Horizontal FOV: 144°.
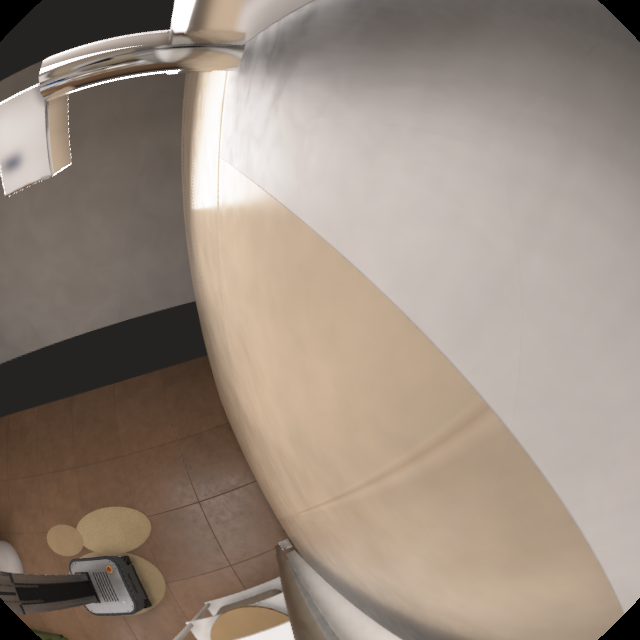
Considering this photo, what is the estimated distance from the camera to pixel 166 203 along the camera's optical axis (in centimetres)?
177.1

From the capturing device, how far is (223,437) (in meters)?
1.687

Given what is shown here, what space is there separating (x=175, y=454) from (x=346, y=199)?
6.724ft

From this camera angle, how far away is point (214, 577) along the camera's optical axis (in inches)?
36.36

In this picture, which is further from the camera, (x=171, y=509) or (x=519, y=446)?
(x=171, y=509)

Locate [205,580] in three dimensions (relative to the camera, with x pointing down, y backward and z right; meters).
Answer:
(1.656, -0.889, -0.728)

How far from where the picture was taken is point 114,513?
1.000 m

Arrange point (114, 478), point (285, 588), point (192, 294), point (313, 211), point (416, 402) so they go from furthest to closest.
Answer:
point (192, 294)
point (114, 478)
point (285, 588)
point (313, 211)
point (416, 402)

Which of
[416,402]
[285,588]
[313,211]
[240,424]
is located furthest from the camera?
[240,424]

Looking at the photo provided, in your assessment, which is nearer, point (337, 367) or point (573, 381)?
point (573, 381)

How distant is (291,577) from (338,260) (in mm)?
670

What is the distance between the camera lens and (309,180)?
3.78 inches

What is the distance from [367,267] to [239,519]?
1.881 meters

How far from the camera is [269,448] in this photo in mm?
389

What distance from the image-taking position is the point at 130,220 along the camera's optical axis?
5.453 feet

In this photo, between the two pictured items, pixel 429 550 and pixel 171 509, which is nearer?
pixel 429 550

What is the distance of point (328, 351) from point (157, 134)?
89.18 inches

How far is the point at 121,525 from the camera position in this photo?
960 millimetres

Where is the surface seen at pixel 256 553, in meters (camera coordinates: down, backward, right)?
(1.507, -1.123, -0.410)

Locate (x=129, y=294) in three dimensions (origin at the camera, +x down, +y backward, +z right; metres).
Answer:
(-0.260, -2.094, -1.943)

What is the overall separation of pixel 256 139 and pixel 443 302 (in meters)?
0.148

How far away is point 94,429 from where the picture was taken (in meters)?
1.380

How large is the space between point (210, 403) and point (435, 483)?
2102 mm
